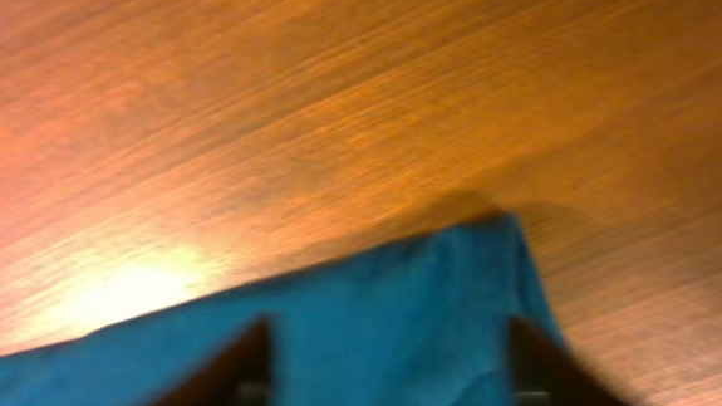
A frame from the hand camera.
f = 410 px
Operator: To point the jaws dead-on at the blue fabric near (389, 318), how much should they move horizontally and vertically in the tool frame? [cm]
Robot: 0.5 centimeters left, 9.5 centimeters down
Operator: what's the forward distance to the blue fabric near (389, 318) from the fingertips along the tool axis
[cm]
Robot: ~10.5 centimeters
